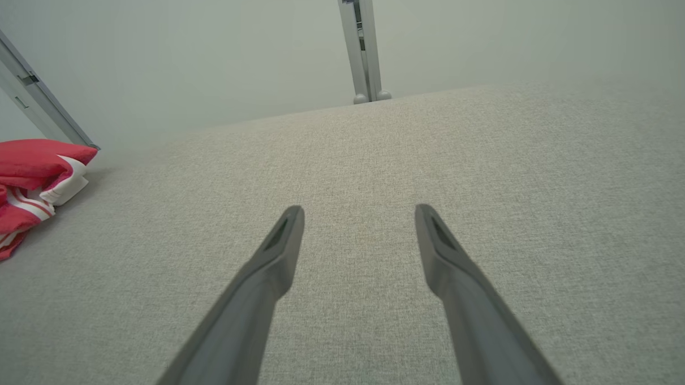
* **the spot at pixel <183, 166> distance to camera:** 396 mm.
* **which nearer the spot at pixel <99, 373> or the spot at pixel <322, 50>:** The spot at pixel <99, 373>.
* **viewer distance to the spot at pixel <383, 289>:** 201 mm.
